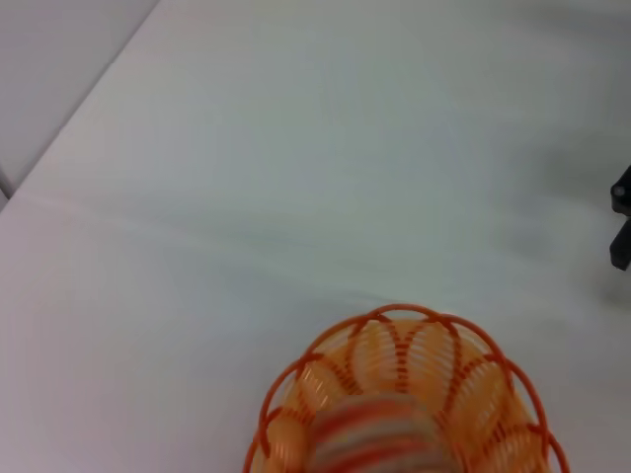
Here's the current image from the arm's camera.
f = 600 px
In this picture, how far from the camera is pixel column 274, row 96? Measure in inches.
Approximately 18.1 inches
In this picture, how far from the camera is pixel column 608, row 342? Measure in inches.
Approximately 12.7 inches
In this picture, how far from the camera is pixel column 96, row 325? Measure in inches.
Approximately 13.6 inches
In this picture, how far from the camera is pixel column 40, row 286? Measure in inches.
Approximately 14.3 inches
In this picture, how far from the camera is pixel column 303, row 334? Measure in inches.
Approximately 13.2 inches
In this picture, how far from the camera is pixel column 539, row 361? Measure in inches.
Approximately 12.5 inches
